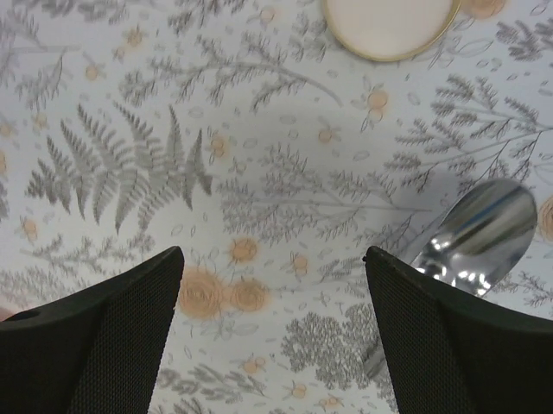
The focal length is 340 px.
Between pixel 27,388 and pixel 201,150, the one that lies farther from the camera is pixel 201,150.
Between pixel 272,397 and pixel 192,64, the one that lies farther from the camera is pixel 272,397.
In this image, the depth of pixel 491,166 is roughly 0.233 m.
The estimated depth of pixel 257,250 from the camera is 0.265 m.
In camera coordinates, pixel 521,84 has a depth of 0.219 m.
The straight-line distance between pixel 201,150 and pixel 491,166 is 0.205 m.
